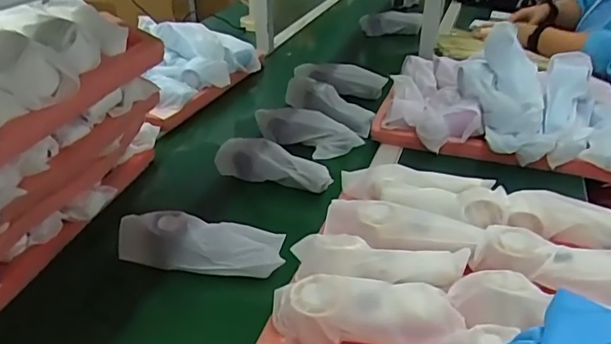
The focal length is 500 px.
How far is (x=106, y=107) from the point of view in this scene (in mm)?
654

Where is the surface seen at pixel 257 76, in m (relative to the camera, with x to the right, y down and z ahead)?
(-0.116, -0.231, 1.214)

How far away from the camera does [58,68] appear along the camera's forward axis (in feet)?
1.809

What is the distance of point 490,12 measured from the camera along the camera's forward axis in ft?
5.952

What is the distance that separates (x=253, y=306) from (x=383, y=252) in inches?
7.79

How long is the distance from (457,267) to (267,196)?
371 millimetres

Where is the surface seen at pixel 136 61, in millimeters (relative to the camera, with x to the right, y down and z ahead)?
(-222, -146, 656)

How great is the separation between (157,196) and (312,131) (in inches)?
11.66

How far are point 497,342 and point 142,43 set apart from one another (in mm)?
563

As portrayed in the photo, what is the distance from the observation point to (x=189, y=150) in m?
1.069

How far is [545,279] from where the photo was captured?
556 mm

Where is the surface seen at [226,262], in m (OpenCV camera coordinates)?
(-0.097, 0.111, 0.615)

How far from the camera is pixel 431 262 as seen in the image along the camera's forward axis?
21.81 inches

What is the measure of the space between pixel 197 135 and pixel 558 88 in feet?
2.338

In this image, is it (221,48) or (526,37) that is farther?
(526,37)

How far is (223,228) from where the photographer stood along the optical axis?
2.133 ft

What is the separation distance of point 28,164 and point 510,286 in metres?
0.530

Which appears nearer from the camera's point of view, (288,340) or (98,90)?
(288,340)

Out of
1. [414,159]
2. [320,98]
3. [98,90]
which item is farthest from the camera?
[320,98]

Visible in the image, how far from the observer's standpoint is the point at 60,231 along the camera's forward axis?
0.672m

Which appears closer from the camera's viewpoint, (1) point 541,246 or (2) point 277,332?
(2) point 277,332

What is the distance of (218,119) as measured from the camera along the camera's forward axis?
3.667ft

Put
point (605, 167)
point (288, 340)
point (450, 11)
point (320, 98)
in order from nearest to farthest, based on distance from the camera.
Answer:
point (288, 340)
point (605, 167)
point (320, 98)
point (450, 11)
